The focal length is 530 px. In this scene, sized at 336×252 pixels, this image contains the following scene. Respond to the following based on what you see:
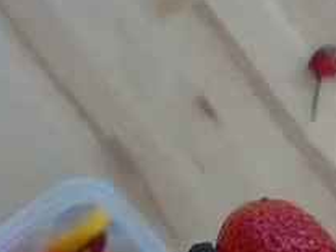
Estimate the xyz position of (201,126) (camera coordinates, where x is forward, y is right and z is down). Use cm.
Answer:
(36.1, 2.4, 0.0)

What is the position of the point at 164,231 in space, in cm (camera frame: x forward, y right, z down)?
(33.9, -0.2, 6.8)

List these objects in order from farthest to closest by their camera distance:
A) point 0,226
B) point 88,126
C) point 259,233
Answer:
point 88,126 > point 0,226 > point 259,233

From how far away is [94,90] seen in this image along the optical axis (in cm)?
36.0

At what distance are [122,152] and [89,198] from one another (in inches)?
1.50

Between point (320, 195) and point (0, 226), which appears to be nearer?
point (0, 226)

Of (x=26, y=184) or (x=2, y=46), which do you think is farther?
(x=2, y=46)

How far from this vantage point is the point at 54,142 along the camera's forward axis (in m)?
0.35

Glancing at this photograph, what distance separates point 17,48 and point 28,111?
4.3 centimetres

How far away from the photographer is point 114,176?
1.135ft

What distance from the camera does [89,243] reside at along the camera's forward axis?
290mm

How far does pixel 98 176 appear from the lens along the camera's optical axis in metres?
0.34

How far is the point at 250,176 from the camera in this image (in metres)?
0.35

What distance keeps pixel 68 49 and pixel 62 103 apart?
0.04 m

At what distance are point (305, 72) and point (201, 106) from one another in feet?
0.27

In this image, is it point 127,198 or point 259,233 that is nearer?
point 259,233

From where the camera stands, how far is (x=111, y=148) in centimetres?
35.0

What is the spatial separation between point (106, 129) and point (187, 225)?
0.08m

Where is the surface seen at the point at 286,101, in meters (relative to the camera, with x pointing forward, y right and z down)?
(0.372, 0.085, -0.017)

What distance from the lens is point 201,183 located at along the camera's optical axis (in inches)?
13.79

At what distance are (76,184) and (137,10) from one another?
0.13 m

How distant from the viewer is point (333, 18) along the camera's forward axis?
0.40m

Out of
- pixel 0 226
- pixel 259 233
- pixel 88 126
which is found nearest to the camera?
pixel 259 233
